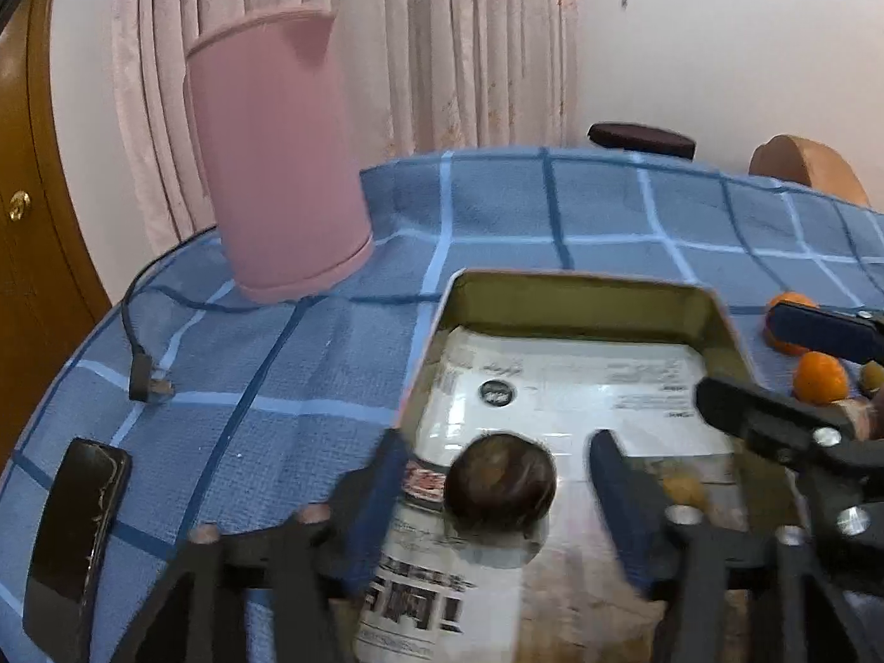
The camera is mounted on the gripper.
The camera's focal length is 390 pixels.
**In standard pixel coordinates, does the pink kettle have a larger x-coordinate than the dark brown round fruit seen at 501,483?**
No.

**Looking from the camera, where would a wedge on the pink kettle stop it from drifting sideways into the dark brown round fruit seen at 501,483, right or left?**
Right.

